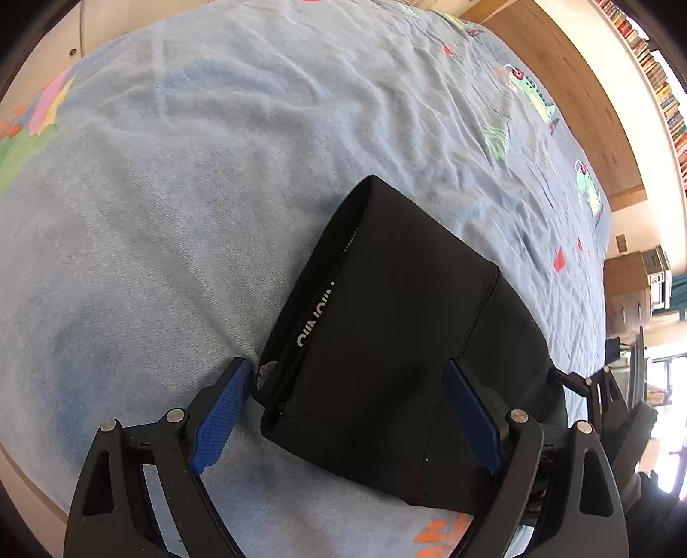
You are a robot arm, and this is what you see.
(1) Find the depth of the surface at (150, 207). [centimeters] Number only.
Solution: 9.7
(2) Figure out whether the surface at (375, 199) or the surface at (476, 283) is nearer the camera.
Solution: surface at (375, 199)
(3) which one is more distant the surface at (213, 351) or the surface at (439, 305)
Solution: surface at (439, 305)
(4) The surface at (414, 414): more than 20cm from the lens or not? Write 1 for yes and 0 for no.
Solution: 0
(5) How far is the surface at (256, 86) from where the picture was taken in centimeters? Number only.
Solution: 13.1
